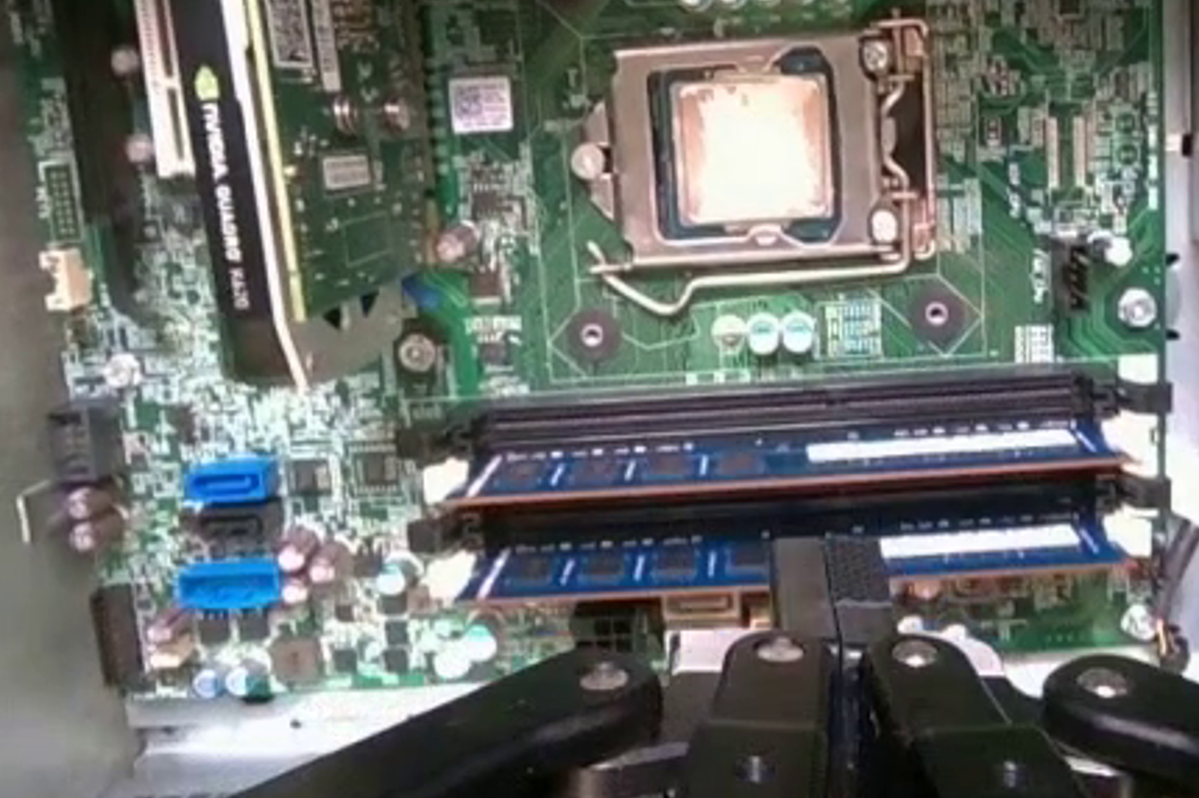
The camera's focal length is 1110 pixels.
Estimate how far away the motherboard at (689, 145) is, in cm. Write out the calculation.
True span ~ 24.3 cm
Edge pixels: (33, 151), (1157, 141)
Apparent span = sqrt((1157 - 33)**2 + (151 - 141)**2) = 1124 px
Distance from the camera = focal length * true span / apparent span = 1110 * 24.3 / 1124 = 24.0 cm
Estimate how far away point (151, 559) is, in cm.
25.2
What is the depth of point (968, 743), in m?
0.100
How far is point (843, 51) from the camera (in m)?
0.227
